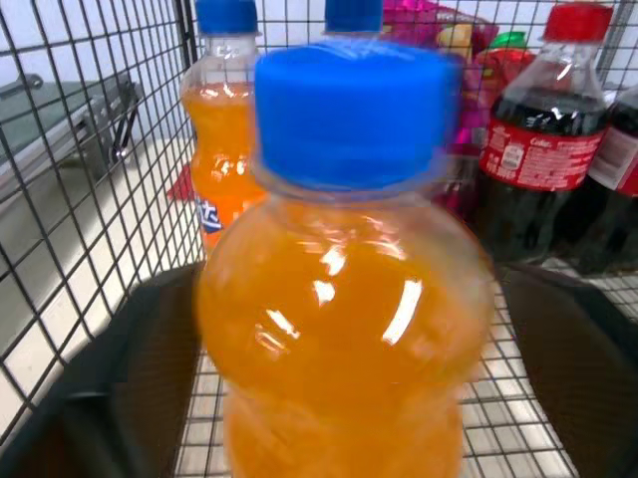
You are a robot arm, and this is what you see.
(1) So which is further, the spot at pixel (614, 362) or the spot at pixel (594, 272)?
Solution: the spot at pixel (594, 272)
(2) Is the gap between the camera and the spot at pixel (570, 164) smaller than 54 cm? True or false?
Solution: true
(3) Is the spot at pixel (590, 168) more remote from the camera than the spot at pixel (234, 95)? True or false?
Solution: true
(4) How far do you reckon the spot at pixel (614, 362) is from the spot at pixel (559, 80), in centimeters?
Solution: about 20.6 cm
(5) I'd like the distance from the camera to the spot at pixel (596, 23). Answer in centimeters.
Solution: about 20.0 cm
